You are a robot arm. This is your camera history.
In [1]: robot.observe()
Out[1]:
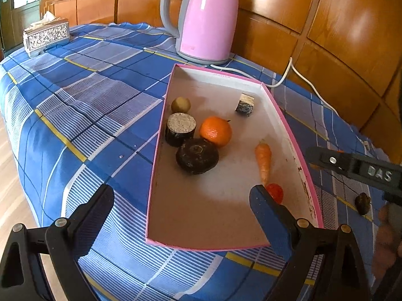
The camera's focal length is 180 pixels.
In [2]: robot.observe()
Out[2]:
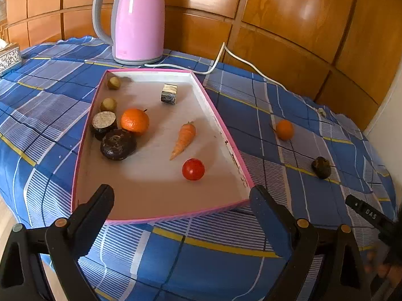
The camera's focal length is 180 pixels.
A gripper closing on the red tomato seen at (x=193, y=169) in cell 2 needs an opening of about 26 mm.
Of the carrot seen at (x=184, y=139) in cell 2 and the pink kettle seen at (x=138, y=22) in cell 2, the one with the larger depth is the pink kettle.
